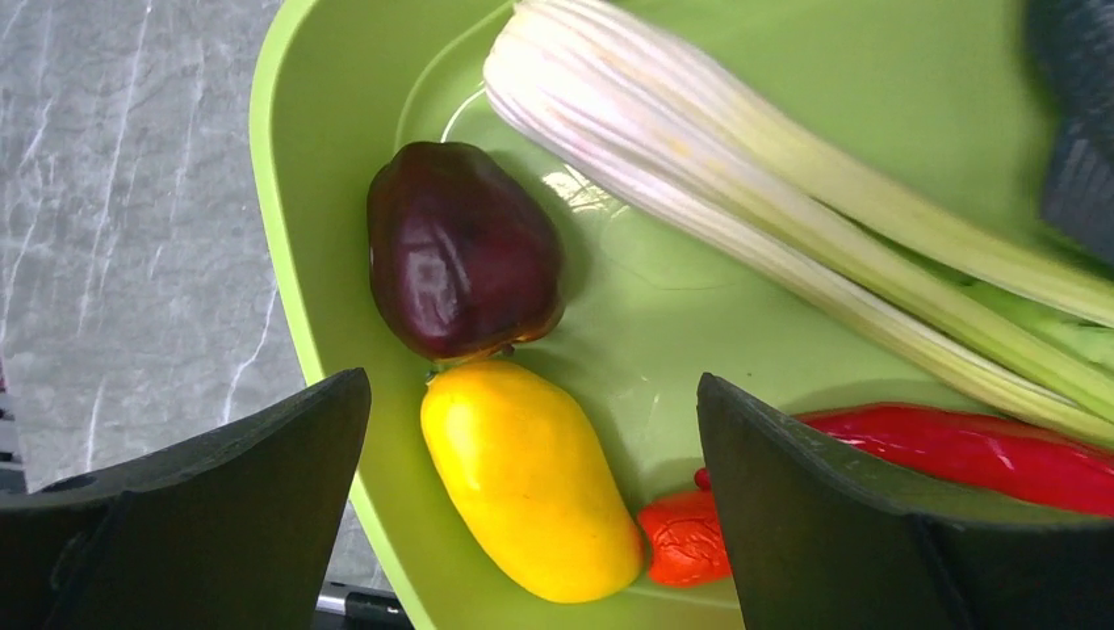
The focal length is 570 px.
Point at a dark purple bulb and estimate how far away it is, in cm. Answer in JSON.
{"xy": [459, 250], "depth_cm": 18.4}
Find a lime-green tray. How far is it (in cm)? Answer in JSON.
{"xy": [279, 225], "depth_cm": 18.5}
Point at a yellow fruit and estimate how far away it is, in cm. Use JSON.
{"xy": [527, 479], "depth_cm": 21.3}
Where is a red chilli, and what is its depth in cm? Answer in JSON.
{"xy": [972, 446], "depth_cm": 20.5}
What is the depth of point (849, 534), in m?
0.072
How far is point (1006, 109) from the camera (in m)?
0.205
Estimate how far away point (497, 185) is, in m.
0.199
